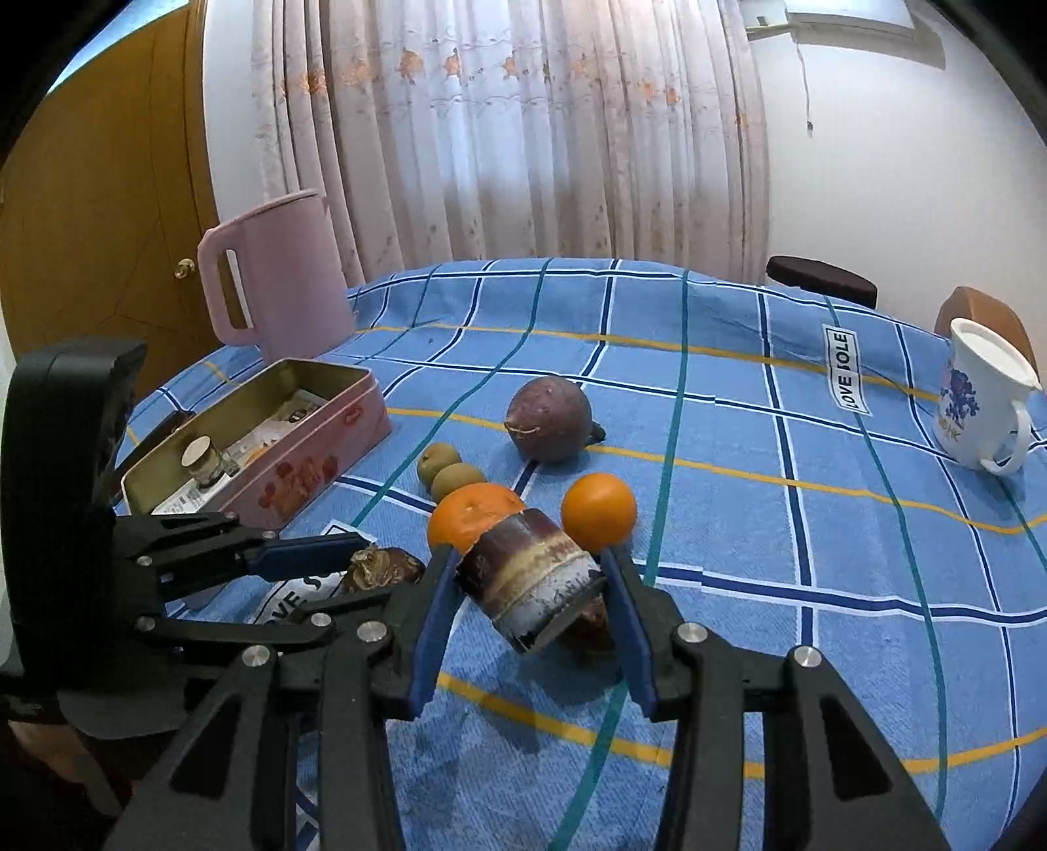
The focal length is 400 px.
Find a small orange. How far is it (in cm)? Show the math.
Pixel: (597, 509)
Endpoints: (568, 491), (630, 532)
Span in the image = √((630 - 568)² + (532 - 491)²) = 74 px
True span ≈ 3.4 cm
Depth = focal length × true span / span in the image = 400 × 3.4 / 74 = 18.4 cm
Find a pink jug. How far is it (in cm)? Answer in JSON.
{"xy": [285, 246], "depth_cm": 36.9}
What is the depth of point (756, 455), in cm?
22.0
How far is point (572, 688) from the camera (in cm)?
13.0
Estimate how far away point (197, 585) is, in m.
0.116
